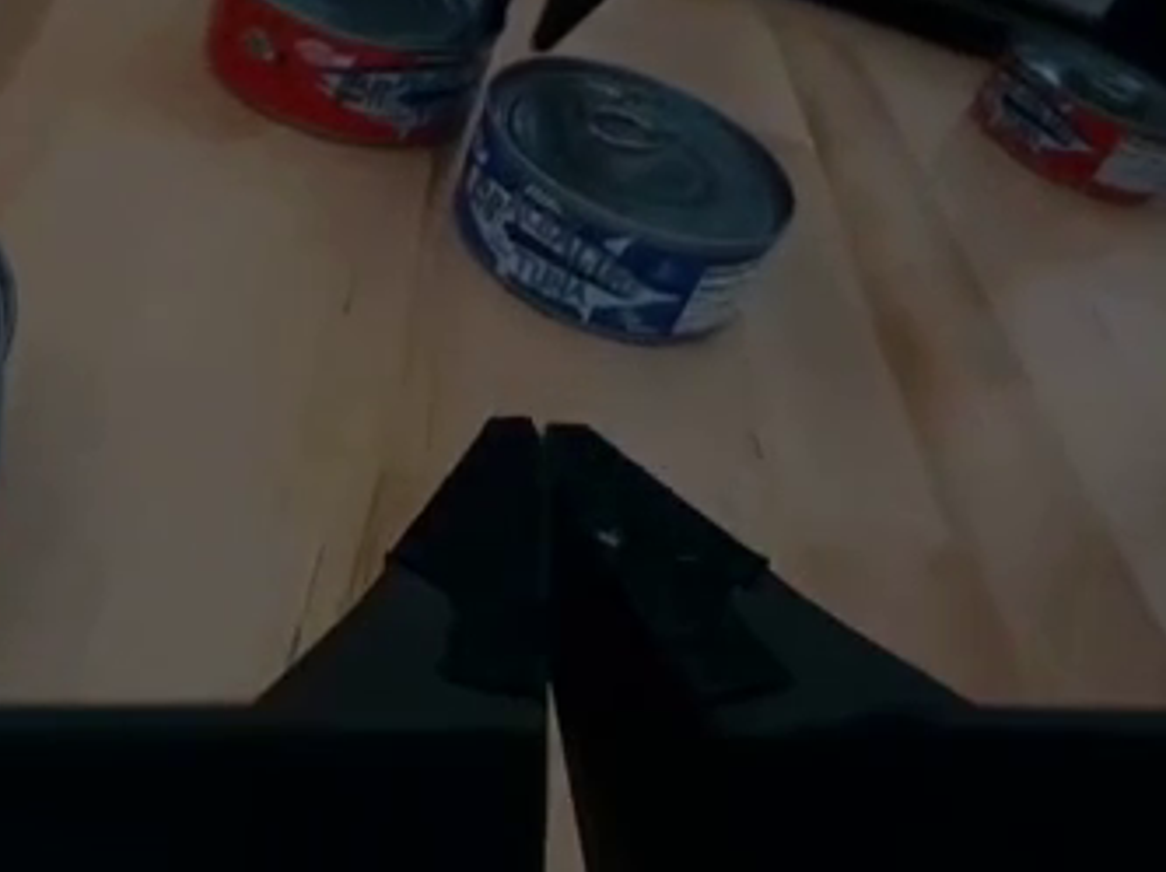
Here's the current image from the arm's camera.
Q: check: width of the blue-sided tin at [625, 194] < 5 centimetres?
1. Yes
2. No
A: 2. No
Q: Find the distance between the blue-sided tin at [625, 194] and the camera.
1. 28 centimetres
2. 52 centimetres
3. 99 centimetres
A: 1. 28 centimetres
